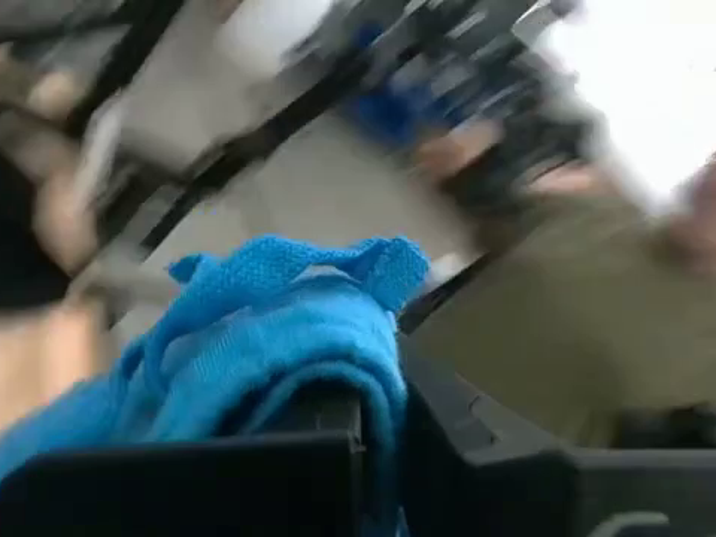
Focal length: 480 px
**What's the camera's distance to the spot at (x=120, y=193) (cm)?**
83.1 cm

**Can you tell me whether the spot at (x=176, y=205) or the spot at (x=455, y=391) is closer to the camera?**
the spot at (x=455, y=391)

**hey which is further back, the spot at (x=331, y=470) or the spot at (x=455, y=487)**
the spot at (x=455, y=487)

